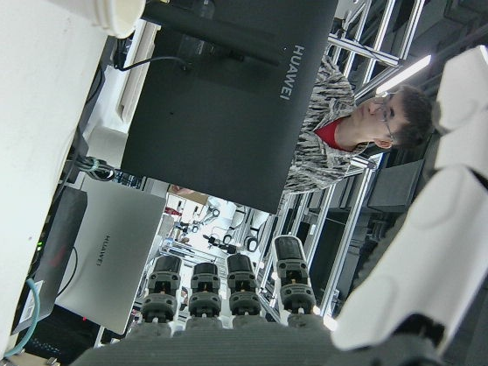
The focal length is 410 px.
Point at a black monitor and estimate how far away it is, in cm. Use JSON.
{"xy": [217, 123], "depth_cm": 77.0}
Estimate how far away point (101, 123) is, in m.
0.954
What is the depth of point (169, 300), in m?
0.197
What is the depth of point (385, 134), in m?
1.335
